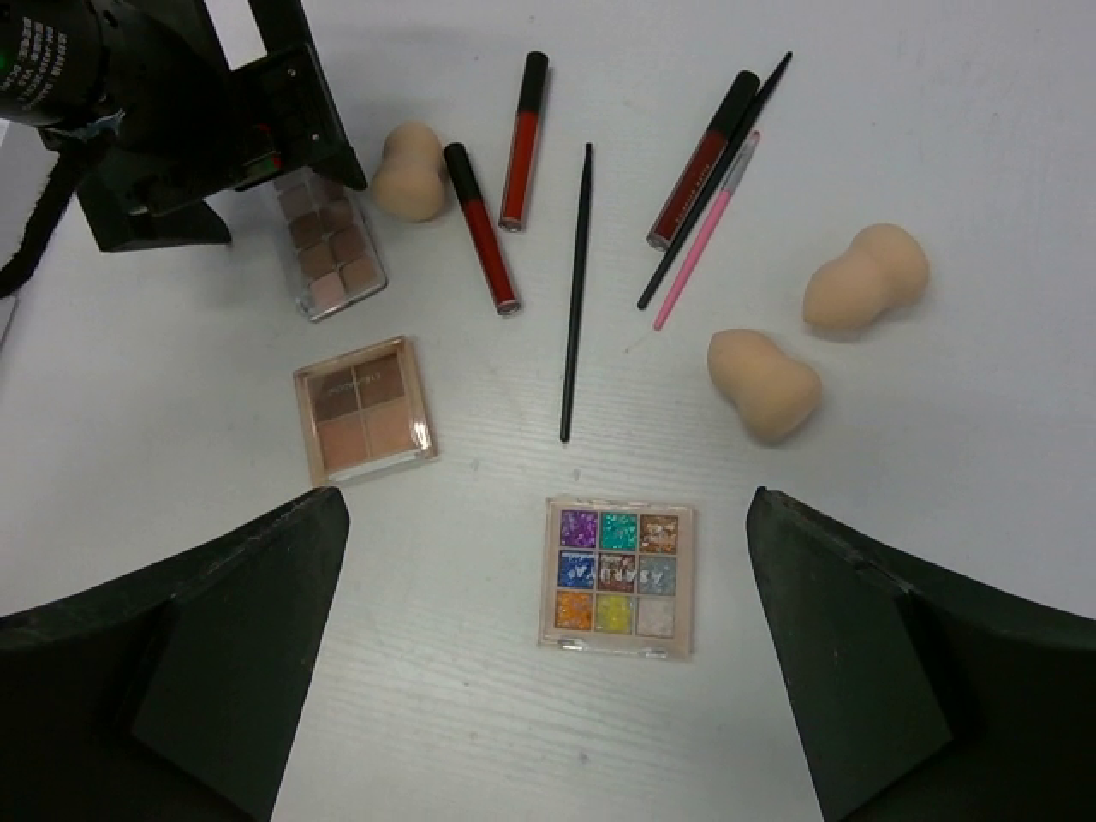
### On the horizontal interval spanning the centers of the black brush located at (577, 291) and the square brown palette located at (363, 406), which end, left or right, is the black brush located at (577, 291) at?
right

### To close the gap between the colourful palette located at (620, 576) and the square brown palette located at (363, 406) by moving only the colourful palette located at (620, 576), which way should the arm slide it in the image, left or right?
left

